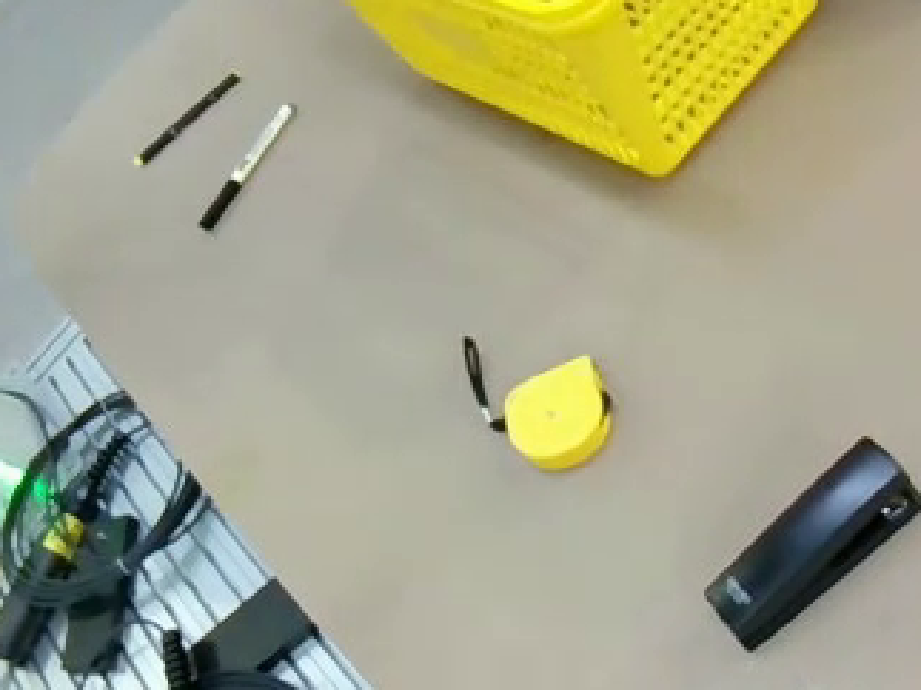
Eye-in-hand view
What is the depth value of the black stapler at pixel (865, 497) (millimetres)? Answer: Approx. 465 millimetres.
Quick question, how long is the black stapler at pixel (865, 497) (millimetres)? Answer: Approx. 113 millimetres.
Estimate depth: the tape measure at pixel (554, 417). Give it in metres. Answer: Approx. 0.592 metres.
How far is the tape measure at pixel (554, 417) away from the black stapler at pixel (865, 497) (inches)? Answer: Approx. 7.6 inches.
